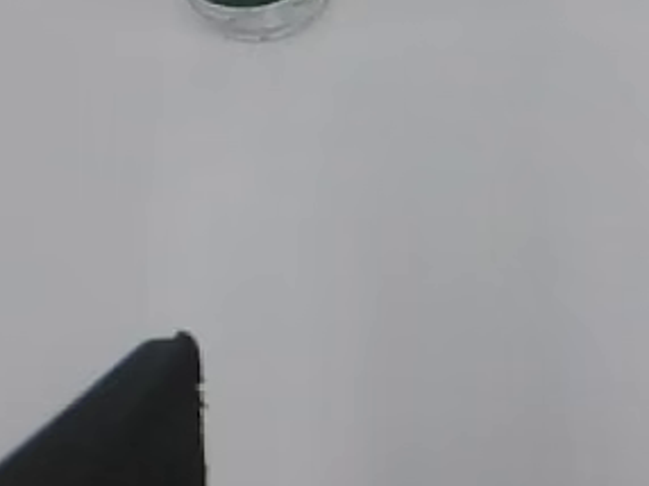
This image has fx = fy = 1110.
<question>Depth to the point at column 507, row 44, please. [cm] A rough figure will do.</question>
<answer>43 cm.</answer>
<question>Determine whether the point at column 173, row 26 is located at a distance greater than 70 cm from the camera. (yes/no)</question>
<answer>No.</answer>
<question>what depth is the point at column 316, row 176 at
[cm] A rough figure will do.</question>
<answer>41 cm.</answer>
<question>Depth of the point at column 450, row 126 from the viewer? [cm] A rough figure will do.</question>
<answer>41 cm.</answer>
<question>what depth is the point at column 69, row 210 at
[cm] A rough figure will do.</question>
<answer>41 cm.</answer>
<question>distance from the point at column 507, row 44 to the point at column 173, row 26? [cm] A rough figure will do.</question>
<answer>13 cm.</answer>
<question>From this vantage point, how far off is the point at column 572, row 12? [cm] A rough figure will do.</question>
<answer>43 cm.</answer>
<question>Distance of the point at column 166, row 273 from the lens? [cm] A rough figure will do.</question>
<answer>40 cm.</answer>
